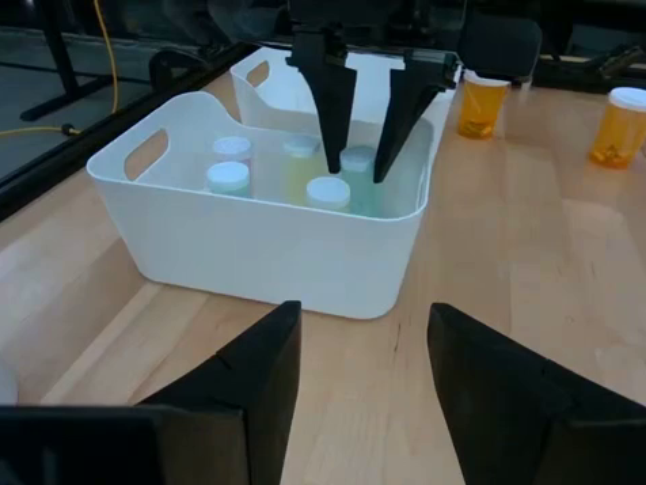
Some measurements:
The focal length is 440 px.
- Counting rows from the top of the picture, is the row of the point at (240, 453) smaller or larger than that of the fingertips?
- Larger
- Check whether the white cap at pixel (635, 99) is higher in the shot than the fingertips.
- Yes
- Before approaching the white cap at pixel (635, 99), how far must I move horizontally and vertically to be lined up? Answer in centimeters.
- Right by 27.0 centimetres / up by 4.7 centimetres
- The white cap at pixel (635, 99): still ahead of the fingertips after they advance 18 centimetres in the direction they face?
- Yes
